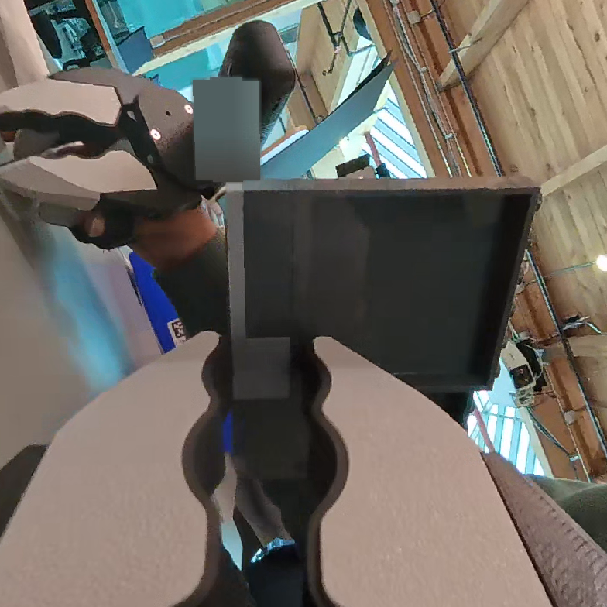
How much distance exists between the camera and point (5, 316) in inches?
10.58

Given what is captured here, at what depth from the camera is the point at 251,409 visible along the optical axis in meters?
0.14

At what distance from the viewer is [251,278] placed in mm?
130

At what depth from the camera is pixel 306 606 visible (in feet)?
0.23

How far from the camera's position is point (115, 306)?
1.780 ft

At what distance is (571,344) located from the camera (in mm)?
5112

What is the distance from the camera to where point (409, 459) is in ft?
0.30
